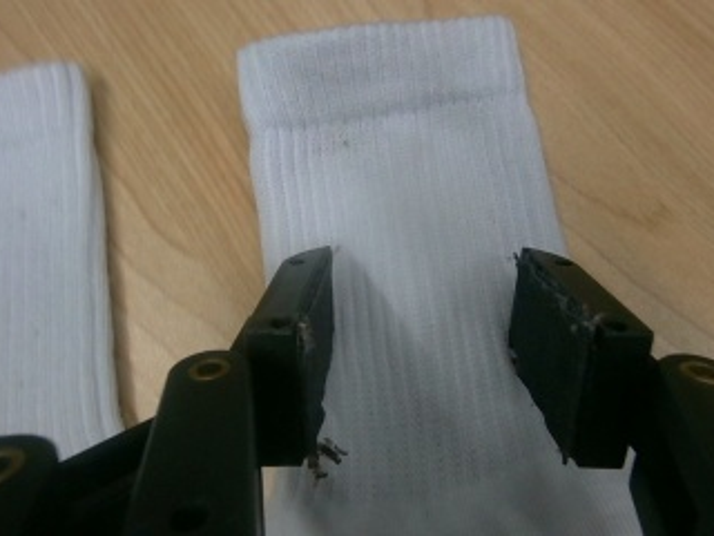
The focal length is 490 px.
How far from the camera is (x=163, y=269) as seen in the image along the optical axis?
119mm

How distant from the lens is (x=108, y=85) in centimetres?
13.3

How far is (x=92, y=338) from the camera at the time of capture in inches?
4.46

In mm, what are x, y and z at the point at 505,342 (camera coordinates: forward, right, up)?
(109, 34, -17)

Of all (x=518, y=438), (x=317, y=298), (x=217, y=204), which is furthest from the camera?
(x=217, y=204)

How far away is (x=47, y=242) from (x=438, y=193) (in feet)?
0.312

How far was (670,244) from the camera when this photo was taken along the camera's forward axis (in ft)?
0.374

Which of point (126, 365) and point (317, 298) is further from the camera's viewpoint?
point (126, 365)

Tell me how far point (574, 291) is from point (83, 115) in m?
0.124

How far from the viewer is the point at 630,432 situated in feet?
0.226

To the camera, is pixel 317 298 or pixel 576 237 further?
pixel 576 237

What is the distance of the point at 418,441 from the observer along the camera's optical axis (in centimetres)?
10.6

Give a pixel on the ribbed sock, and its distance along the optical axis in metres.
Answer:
(396, 157), 0.122 metres

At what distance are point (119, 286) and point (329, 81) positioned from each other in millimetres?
73

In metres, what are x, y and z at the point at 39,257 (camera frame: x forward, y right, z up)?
(0.118, -0.076, 0.002)

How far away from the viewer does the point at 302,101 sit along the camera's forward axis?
0.409 ft

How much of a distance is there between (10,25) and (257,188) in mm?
89

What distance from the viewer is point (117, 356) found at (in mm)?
115
